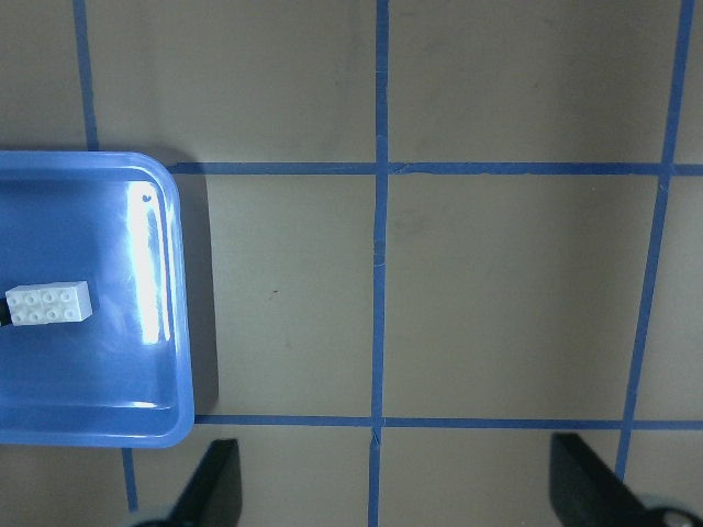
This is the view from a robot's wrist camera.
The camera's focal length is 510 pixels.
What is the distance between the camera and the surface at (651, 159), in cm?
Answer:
~42.6cm
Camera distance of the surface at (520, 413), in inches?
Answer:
~19.1in
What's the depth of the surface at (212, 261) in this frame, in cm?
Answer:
~45.6cm
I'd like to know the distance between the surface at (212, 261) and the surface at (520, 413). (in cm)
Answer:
~32.0cm
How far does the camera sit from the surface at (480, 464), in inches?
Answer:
~19.7in
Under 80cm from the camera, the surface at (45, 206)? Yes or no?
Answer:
yes
